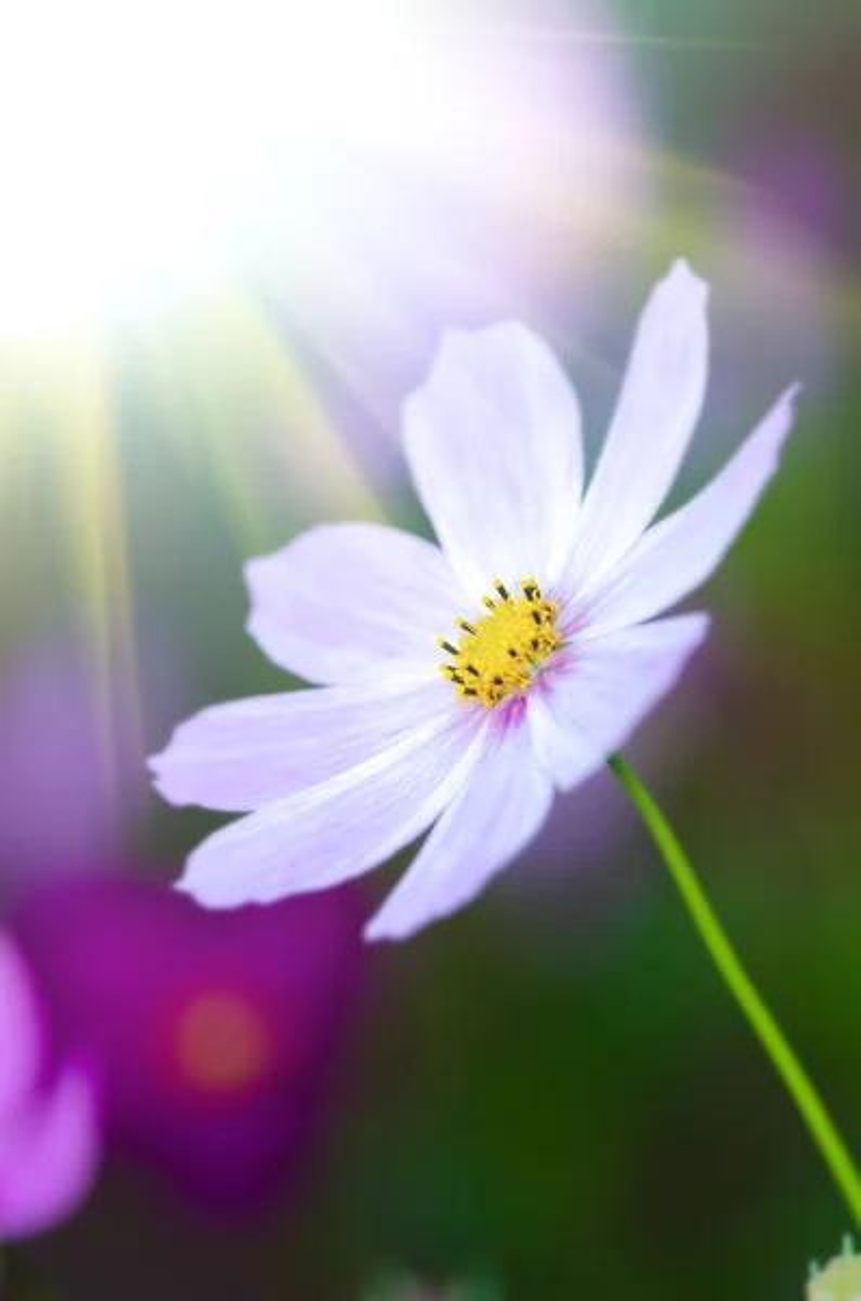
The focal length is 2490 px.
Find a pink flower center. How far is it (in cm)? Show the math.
Location: (224, 1044)
Edge pixels: (204, 994), (241, 1089)
Size in the image = √((241 − 204)² + (1089 − 994)²) = 102 px
Real size ≈ 1.3 cm
Distance from the camera = focal length × real size ÷ size in the image = 2490 × 1.3 ÷ 102 = 31.7 cm
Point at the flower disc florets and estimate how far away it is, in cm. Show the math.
Location: (502, 645)
Edge pixels: (458, 699), (543, 597)
Size in the image = √((543 − 458)² + (699 − 597)²) = 133 px
Real size ≈ 1.3 cm
Distance from the camera = focal length × real size ÷ size in the image = 2490 × 1.3 ÷ 133 = 24.3 cm
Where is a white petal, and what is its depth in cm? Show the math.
Location: (647, 421)
Edge pixels: (597, 575), (695, 276)
Size in the image = √((695 − 597)² + (575 − 276)²) = 315 px
Real size ≈ 2.8 cm
Distance from the camera = focal length × real size ÷ size in the image = 2490 × 2.8 ÷ 315 = 22.1 cm
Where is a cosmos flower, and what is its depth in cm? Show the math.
Location: (486, 614)
Edge pixels: (220, 907), (701, 282)
Size in the image = √((701 − 220)² + (907 − 282)²) = 789 px
Real size ≈ 7.1 cm
Distance from the camera = focal length × real size ÷ size in the image = 2490 × 7.1 ÷ 789 = 22.4 cm
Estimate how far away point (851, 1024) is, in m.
0.337
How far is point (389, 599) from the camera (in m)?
0.241
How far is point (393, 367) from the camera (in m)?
0.399
